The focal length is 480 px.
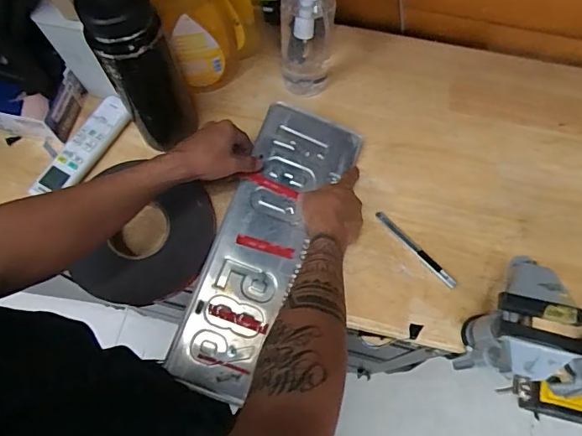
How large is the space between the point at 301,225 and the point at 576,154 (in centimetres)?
40.4

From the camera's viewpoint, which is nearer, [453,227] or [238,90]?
[453,227]

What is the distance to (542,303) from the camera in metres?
0.441

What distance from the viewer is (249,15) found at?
0.682 m

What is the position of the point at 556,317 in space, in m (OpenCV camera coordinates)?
(0.246, 0.092, 0.442)

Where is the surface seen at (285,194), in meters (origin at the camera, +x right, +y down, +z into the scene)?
(-0.008, -0.030, 0.628)

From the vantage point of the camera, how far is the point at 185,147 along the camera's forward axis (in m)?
0.528

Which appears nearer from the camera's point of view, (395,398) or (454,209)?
(454,209)

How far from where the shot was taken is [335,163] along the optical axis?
2.144ft

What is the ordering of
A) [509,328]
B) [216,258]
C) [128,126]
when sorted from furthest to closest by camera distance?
[128,126] > [216,258] > [509,328]

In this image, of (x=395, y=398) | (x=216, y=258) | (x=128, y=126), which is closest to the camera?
(x=216, y=258)

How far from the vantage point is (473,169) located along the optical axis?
2.161 ft

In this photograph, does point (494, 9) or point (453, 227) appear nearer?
point (453, 227)

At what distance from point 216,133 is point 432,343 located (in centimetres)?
36.6

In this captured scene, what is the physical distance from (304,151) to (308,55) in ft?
0.482

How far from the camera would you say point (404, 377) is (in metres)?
1.365

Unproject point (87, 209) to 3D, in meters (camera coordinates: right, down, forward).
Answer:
(-0.198, -0.009, 0.464)

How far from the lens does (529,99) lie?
701 mm

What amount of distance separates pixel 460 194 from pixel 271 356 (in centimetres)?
38.8

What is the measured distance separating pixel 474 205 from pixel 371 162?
0.488ft

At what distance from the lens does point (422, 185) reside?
0.652 metres

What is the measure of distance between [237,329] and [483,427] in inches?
40.34

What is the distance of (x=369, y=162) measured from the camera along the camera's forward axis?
66.2cm
